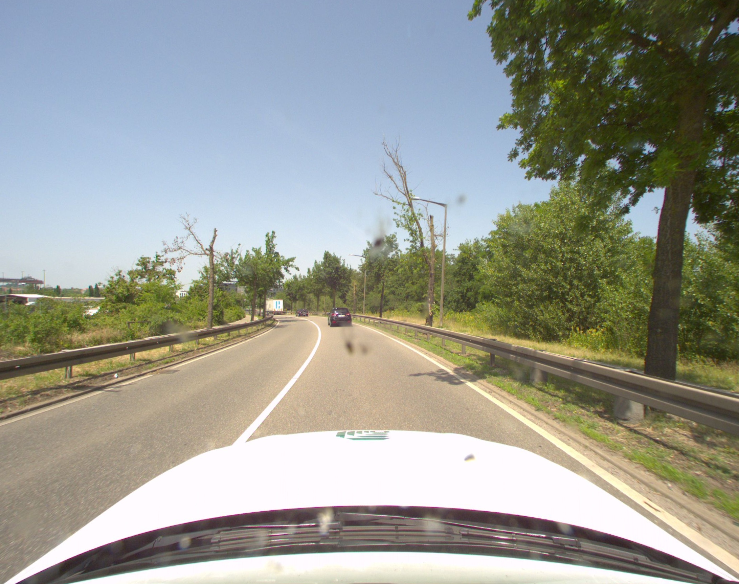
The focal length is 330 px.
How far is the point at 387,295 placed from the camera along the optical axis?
58.2 metres

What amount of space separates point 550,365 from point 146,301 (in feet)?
83.4

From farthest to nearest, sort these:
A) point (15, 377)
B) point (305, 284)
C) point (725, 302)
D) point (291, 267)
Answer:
point (305, 284) > point (291, 267) > point (725, 302) > point (15, 377)

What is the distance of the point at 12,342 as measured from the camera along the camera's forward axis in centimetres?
924

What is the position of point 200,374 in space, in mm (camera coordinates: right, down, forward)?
(-4161, 2009, 7849)

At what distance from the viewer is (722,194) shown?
5699mm

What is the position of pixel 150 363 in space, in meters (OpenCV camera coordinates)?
(-5.90, 1.91, 8.54)

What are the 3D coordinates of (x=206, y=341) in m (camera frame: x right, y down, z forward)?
(-7.16, 2.15, 14.04)

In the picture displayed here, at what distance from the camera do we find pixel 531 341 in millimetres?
14623

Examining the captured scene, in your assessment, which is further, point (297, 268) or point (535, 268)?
point (297, 268)

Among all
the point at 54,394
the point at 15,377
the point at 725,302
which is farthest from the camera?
the point at 725,302

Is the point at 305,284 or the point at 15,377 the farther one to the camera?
the point at 305,284

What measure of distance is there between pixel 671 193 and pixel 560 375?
273 centimetres

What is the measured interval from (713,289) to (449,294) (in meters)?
31.8

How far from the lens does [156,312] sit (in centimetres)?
1807

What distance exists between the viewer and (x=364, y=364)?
903cm

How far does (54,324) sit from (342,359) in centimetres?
969

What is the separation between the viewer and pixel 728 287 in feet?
27.1

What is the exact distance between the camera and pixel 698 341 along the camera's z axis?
9677mm

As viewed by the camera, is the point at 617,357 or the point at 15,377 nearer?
the point at 15,377

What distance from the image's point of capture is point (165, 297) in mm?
21615

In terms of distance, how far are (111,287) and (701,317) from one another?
27991 millimetres

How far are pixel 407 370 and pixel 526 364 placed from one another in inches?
115
